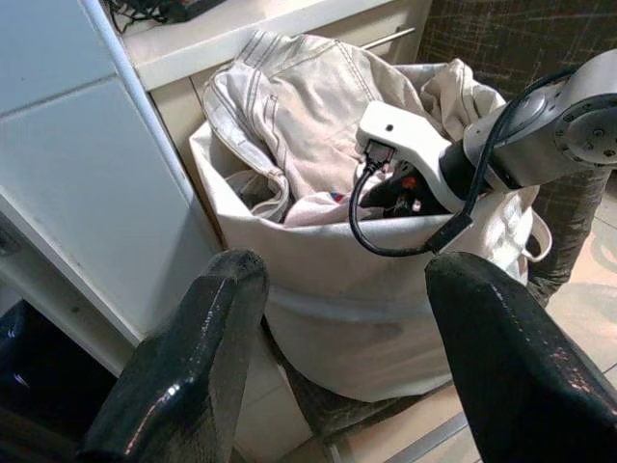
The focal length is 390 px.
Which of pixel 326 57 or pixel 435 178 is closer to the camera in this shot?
pixel 435 178

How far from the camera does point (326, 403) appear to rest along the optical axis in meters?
0.52

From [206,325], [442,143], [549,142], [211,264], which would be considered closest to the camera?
[206,325]

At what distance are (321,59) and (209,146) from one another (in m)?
0.21

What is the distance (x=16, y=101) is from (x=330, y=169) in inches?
11.98

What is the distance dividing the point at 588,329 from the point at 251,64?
3.069 ft

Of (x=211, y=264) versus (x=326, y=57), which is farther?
(x=326, y=57)

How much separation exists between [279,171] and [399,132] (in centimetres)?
18.1

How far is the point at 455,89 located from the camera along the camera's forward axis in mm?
477

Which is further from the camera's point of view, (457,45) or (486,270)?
(457,45)

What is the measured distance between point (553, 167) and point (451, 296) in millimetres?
209

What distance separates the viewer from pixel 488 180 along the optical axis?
28.1 cm

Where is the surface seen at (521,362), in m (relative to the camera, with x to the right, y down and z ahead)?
(0.033, 0.021, 0.062)

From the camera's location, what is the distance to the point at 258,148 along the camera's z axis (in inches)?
17.96

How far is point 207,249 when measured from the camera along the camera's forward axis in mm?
454

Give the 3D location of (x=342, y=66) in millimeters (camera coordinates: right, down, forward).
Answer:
(43, -233, 543)

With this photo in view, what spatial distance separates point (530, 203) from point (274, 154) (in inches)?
10.83

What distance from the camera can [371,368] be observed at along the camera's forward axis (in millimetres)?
463

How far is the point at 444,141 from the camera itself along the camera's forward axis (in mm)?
307

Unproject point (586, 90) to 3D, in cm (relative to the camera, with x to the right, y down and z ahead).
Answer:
(15.5, -8.1, 21.8)

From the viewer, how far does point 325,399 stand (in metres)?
0.52

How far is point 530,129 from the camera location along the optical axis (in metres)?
0.24

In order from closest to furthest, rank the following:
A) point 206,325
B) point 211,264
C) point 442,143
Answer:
1. point 206,325
2. point 211,264
3. point 442,143
